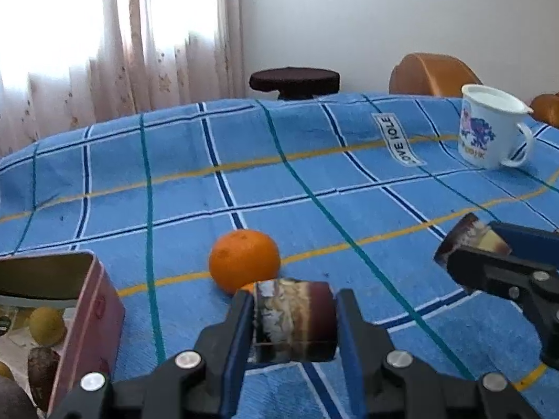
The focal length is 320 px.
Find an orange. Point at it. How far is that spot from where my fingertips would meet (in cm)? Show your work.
Where the fingertips would meet: at (293, 301), depth ≈ 13.1 cm
Orange: at (246, 256), depth ≈ 19.5 cm
Ahead = object depth − fingertip depth = 19.5 − 13.1 = 6.4 cm
Right of the fingertips ≈ -2.9 cm
Down from the fingertips ≈ -1.1 cm
Distance = √(ahead² + right² + down²) = √(6.4² + (-2.9)² + (-1.1)²) = 7.1 cm
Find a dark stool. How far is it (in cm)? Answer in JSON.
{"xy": [296, 83], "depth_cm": 188.9}
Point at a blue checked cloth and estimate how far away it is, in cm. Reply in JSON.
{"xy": [144, 192], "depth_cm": 31.4}
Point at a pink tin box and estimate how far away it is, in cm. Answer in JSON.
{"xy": [60, 281], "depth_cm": 17.6}
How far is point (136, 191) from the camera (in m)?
0.32
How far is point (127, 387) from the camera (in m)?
0.07
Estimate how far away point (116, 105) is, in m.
1.16
